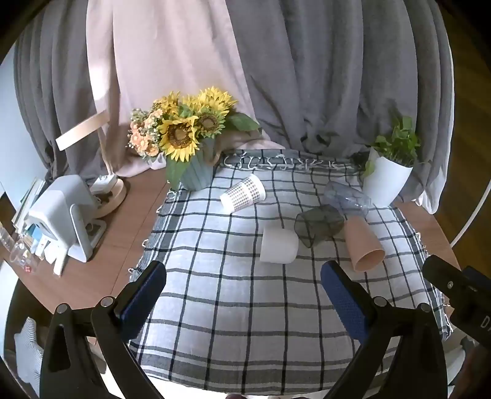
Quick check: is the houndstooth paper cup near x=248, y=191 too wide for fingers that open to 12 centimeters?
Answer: No
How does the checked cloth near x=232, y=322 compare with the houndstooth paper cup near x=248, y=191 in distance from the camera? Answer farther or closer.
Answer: Closer
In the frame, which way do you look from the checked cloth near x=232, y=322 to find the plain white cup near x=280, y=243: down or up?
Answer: Up
